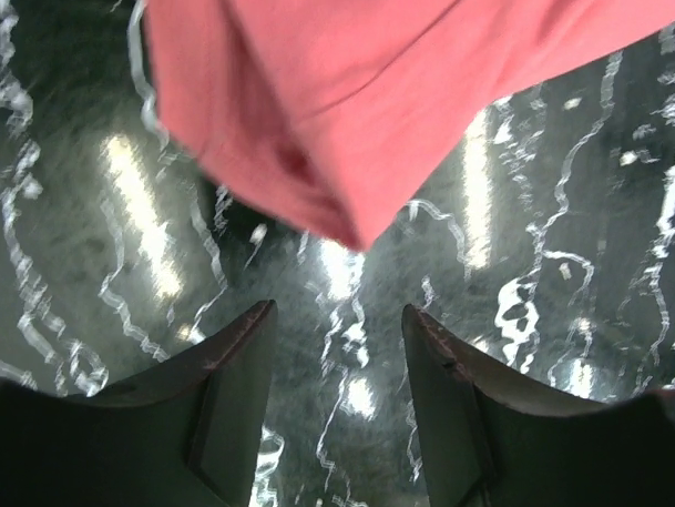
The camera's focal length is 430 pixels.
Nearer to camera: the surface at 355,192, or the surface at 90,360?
The surface at 355,192.
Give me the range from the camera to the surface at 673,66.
20.3cm.
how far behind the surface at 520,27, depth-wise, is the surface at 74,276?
2.3cm.
